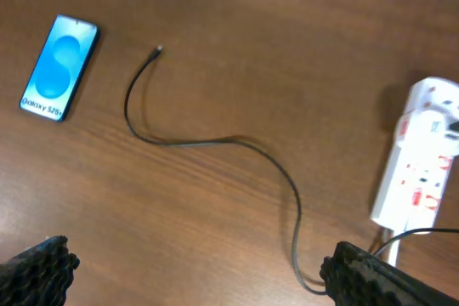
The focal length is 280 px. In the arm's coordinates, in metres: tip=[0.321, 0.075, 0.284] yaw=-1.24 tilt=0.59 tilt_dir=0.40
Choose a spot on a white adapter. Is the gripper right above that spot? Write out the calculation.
White adapter: at (428, 144)
Spot straight below the gripper: (213, 210)
Error right in the picture: about 0.260 m
Error up in the picture: about 0.081 m
Picture right, in the arm's axes = (cos(yaw), sin(yaw)) = (cos(-1.24), sin(-1.24)) = (0.325, -0.946)
Picture up, in the arm's axes = (-sin(yaw), cos(yaw)) = (0.946, 0.325)
Move = error right * picture right + error up * picture up = 0.260 * (0.325, -0.946) + 0.081 * (0.946, 0.325) = (0.161, -0.220) m
Goal = tip + move = (0.321, 0.075) + (0.161, -0.220) = (0.482, -0.145) m
Length of the move = sqrt(0.161^2 + (-0.220)^2) = 0.273 m
Lined up (within 0.02 m)? 0.273 >= 0.02, so no
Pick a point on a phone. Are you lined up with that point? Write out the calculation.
Phone: at (67, 49)
Spot straight below the gripper: (213, 210)
Error right in the picture: about -0.222 m
Error up in the picture: about 0.241 m
Picture right, in the arm's axes = (cos(yaw), sin(yaw)) = (cos(-1.24), sin(-1.24)) = (0.325, -0.946)
Picture up, in the arm's axes = (-sin(yaw), cos(yaw)) = (0.946, 0.325)
Move = error right * picture right + error up * picture up = -0.222 * (0.325, -0.946) + 0.241 * (0.946, 0.325) = (0.156, 0.288) m
Goal = tip + move = (0.321, 0.075) + (0.156, 0.288) = (0.477, 0.363) m
Length of the move = sqrt(0.156^2 + 0.288^2) = 0.328 m
Lined up (within 0.02 m)? 0.328 >= 0.02, so no
